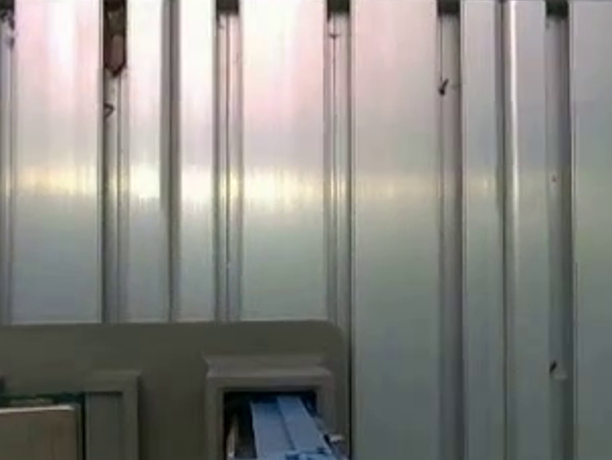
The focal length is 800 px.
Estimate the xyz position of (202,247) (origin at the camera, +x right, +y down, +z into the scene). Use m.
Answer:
(-0.037, 0.006, 0.282)

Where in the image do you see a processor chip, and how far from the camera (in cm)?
(31, 448), 25.6 cm

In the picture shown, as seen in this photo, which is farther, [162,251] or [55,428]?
[162,251]

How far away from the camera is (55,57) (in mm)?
284

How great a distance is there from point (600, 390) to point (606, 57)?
121 millimetres

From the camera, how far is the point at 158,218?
0.925ft

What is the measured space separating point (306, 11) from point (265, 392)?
0.138 m

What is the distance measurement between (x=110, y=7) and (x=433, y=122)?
0.124m

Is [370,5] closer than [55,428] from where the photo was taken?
No

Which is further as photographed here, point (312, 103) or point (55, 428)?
point (312, 103)

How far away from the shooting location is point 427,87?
294 millimetres

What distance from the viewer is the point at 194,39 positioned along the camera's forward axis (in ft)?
0.945

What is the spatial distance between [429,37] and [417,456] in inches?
5.93

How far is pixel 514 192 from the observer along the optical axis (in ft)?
0.965

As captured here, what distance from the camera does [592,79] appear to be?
299 mm

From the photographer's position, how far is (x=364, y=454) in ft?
0.920

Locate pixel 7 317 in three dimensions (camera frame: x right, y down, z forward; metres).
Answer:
(-0.106, 0.031, 0.277)

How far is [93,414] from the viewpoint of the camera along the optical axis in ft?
0.854
